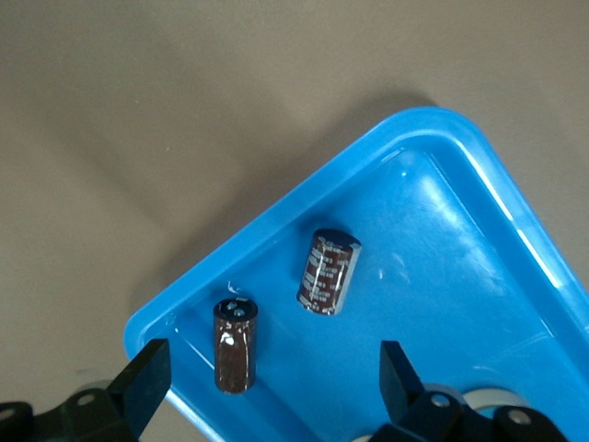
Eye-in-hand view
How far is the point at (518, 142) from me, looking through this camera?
202mm
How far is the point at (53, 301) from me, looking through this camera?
275mm
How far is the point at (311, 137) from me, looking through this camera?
213mm
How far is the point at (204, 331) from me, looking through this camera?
265mm
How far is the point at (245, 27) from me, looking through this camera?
196mm
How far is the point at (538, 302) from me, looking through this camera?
222mm
